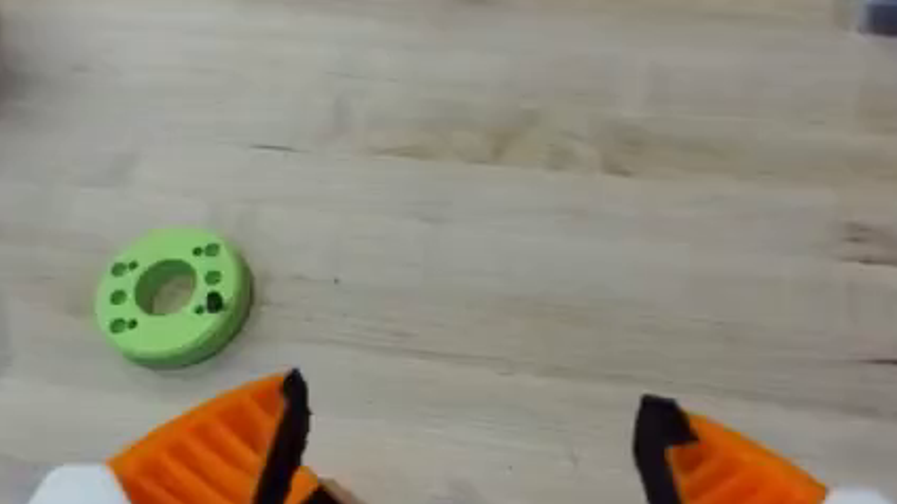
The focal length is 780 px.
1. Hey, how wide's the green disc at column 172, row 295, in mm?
roughly 87 mm
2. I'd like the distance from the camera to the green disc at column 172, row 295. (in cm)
roughly 47.2 cm
